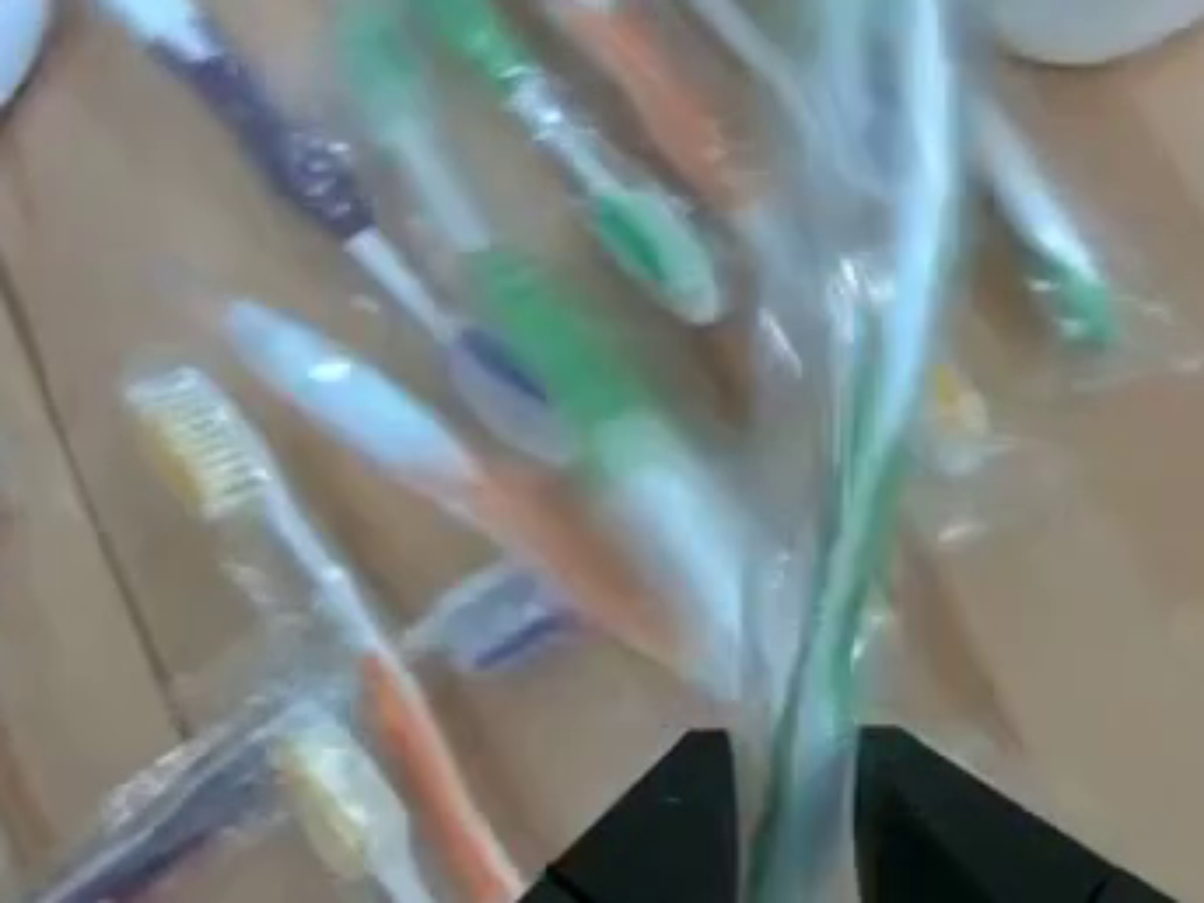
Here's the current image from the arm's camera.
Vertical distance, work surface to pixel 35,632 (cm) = 0.0
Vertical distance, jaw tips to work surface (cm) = 9.1
